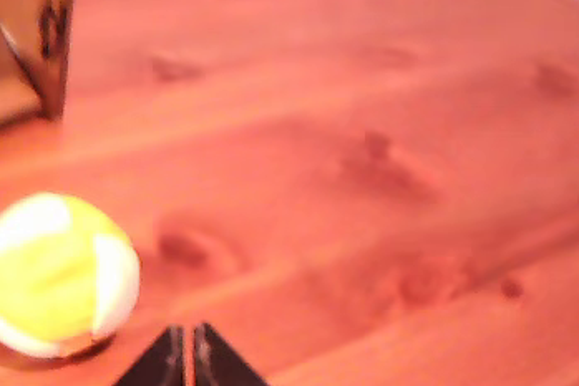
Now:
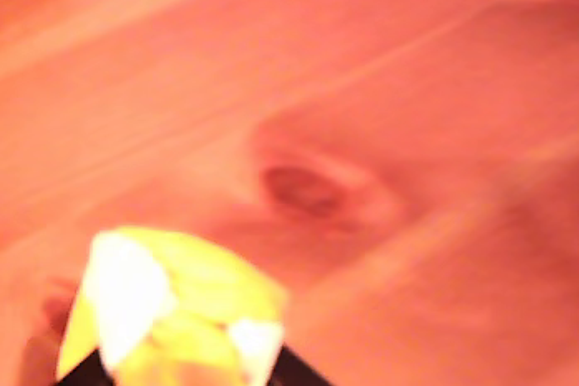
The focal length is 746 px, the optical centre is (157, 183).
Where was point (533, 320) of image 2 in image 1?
[309, 327]
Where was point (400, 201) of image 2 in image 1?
[241, 261]
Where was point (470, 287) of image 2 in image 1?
[274, 306]
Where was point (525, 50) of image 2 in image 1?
[331, 197]
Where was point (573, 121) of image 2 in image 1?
[354, 235]
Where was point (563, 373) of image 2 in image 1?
[322, 354]
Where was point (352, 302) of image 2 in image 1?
[202, 305]
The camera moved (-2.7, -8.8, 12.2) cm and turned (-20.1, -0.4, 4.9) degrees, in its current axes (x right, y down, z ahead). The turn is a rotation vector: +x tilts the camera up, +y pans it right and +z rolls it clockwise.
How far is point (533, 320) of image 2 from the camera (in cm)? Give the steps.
Same point in image 1: (309, 327)
Lens distortion: small
With the camera's turn undone = (309, 327) rotated by (20.1, 0.4, -4.9) degrees = (315, 49)
Shift in y = 49 - 320 = -271 px
Pixels from centre = 49 - 183 = -134 px
Depth = (focal length · move down - pixels from centre · move ahead) / shift = (746 · (-8.8) - (-134) · 12.2) / (-271) = (-6564.8 - (-1634.8)) / (-271) = -4930 / (-271) = 18.2 cm
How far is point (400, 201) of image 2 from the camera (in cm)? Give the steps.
Same point in image 1: (241, 261)
Lens distortion: small
With the camera's turn undone = (241, 261) rotated by (20.1, 0.4, -4.9) degrees = (244, -13)
Shift in y = -13 - 201 = -214 px
Pixels from centre = -13 - 183 = -196 px
Depth = (focal length · move down - pixels from centre · move ahead) / shift = (746 · (-8.8) - (-196) · 12.2) / (-214) = (-6564.8 - (-2391.2)) / (-214) = -4173.6 / (-214) = 19.5 cm
